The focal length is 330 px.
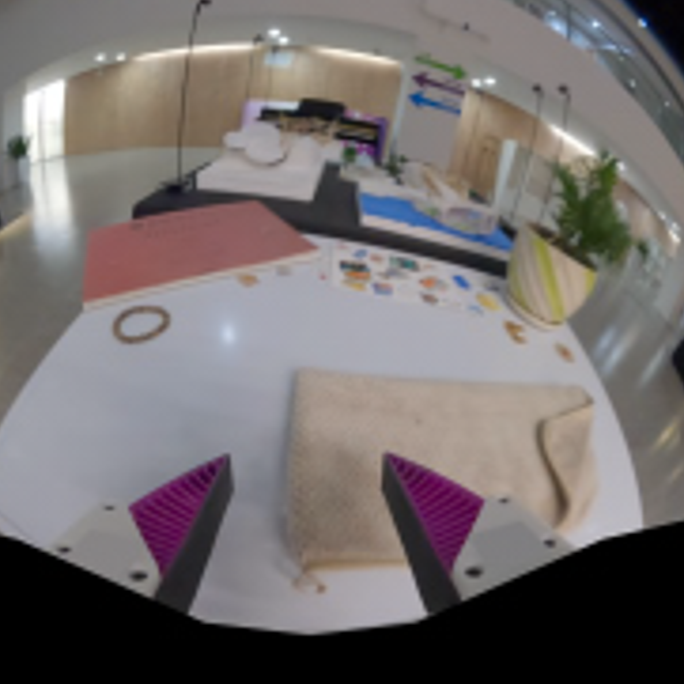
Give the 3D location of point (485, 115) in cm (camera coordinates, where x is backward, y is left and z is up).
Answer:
(-427.6, -260.6, 385.3)

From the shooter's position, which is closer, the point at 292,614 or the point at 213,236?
the point at 292,614

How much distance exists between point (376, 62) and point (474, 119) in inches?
75.06

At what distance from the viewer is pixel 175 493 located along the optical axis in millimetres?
108

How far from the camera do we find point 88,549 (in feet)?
0.189

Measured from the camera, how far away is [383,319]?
444mm

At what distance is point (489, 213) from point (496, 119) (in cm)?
552.4

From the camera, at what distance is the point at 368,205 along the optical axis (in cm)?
79.4

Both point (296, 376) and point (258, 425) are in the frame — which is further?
point (296, 376)

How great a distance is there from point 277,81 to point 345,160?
4.618 meters

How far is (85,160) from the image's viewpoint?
396.0 centimetres

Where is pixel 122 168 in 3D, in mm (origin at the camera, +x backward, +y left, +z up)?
(-3498, 3110, 2536)

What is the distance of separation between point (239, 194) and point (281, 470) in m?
0.773

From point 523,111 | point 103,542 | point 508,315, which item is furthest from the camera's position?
point 523,111

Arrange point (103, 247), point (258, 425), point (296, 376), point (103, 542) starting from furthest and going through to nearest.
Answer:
point (103, 247) > point (296, 376) > point (258, 425) > point (103, 542)

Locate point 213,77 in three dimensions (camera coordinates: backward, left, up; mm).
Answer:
(-3831, 2006, 4420)

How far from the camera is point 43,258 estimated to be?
1656 millimetres

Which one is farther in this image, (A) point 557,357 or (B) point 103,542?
(A) point 557,357

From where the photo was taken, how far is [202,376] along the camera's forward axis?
12.16 inches

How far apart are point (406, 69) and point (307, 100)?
118.8 cm

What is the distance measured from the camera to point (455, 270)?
620 mm

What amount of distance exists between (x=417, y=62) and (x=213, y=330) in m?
3.559

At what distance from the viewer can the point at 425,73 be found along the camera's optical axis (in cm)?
242.7
